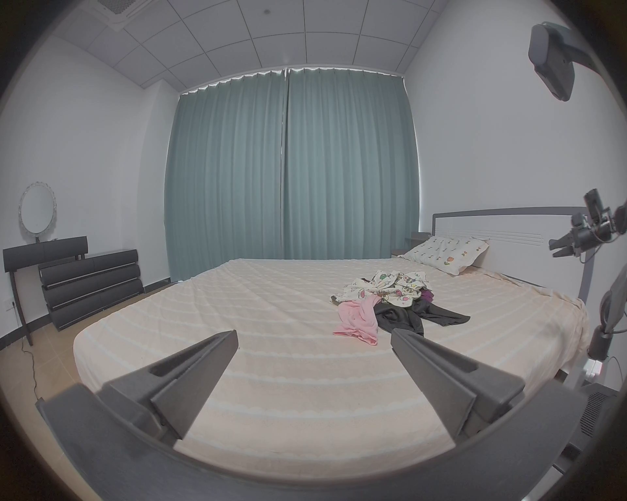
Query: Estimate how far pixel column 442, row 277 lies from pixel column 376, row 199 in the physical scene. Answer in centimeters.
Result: 120.5
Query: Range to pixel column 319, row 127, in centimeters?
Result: 170.4
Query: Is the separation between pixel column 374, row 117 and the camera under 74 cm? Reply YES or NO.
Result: NO
